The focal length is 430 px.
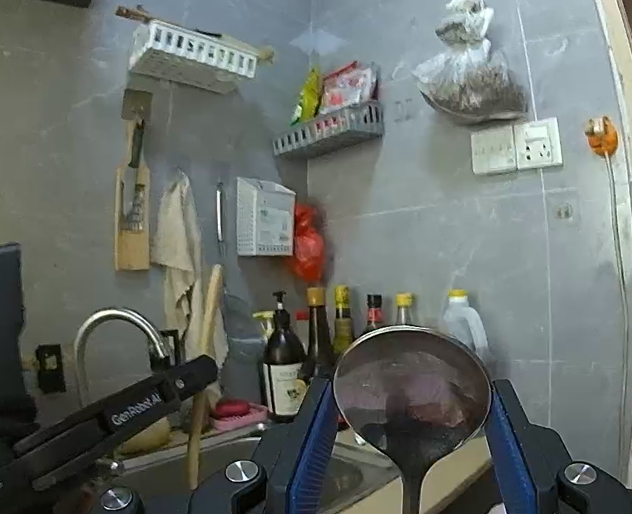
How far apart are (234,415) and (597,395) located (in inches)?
26.86

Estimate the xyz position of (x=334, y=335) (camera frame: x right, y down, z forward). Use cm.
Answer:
(3.6, 15.4, 84.2)

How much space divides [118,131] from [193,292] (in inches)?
13.56

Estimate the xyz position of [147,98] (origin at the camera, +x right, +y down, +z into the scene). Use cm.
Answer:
(-35.5, -31.7, 79.5)

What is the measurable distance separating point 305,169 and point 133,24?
0.560 meters

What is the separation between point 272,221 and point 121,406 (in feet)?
2.546

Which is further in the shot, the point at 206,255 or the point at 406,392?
the point at 206,255

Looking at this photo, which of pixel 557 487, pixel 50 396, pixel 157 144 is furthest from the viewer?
pixel 157 144

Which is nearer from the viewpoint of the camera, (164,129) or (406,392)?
(406,392)

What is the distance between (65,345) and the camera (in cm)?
65.8

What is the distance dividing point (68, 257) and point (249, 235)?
37.7 cm

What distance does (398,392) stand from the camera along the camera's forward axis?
0.110 m

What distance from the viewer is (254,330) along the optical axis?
939 mm

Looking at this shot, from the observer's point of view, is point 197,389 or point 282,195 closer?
point 197,389

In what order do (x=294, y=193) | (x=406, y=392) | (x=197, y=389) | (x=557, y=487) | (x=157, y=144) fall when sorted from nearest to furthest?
1. (x=557, y=487)
2. (x=406, y=392)
3. (x=197, y=389)
4. (x=157, y=144)
5. (x=294, y=193)

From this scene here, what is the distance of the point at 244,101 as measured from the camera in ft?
3.162

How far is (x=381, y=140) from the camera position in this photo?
92.4cm

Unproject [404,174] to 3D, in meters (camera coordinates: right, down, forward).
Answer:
(0.180, -0.172, 0.877)

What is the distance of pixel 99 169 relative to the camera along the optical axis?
72.6 cm

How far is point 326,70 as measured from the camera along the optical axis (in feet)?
3.474

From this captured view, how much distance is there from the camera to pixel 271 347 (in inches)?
33.39

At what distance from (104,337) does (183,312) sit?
0.163 meters

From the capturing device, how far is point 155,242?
794mm
